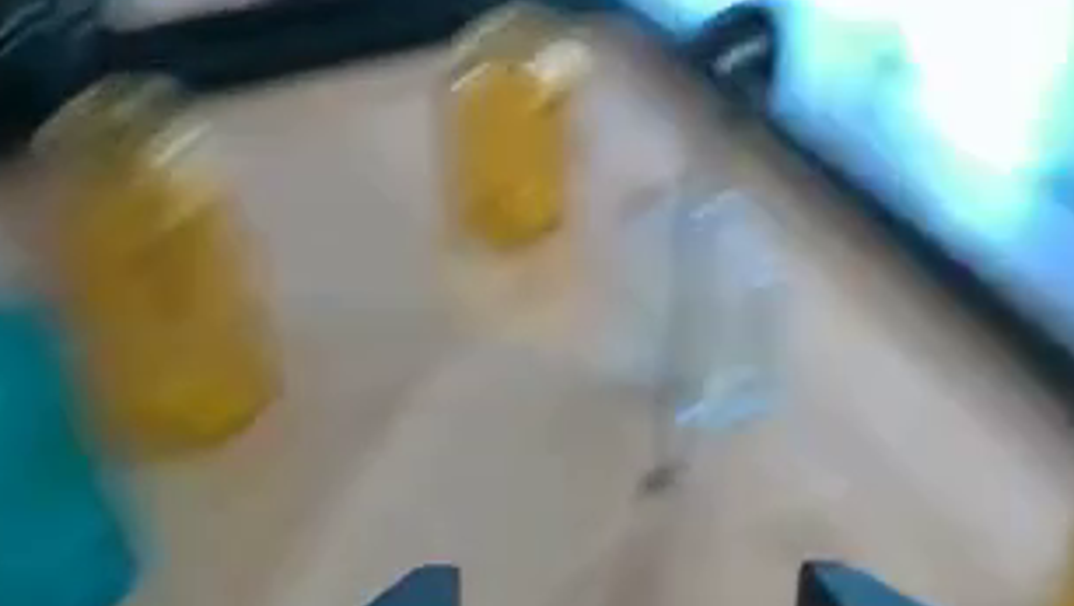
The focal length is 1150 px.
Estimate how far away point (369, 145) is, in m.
0.616
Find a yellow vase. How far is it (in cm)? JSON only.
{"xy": [162, 295], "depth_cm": 34.3}
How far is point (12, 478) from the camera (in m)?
0.289
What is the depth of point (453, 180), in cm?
54.4
